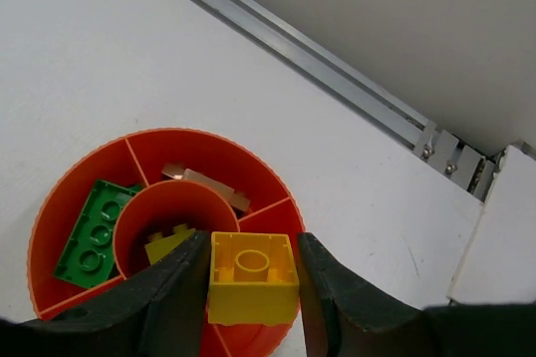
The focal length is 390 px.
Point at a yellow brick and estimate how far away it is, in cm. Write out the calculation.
Position in the image: (251, 274)
Edges: (252, 324), (254, 233)
Span in the image = sqrt((254 - 252)**2 + (324 - 233)**2) = 91 px
True span ~ 3.3 cm
Depth = focal length * true span / span in the image = 390 * 3.3 / 91 = 14.1 cm
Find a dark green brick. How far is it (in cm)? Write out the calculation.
Position in the image: (95, 231)
Edges: (81, 286), (115, 184)
Span in the image = sqrt((115 - 81)**2 + (286 - 184)**2) = 108 px
True span ~ 6.4 cm
Depth = focal length * true span / span in the image = 390 * 6.4 / 108 = 23.1 cm
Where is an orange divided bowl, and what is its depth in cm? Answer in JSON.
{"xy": [76, 201], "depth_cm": 22.9}
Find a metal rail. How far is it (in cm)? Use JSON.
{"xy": [345, 68], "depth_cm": 42.9}
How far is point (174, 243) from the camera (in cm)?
23.4
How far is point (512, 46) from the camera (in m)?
0.349
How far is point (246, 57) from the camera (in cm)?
38.2
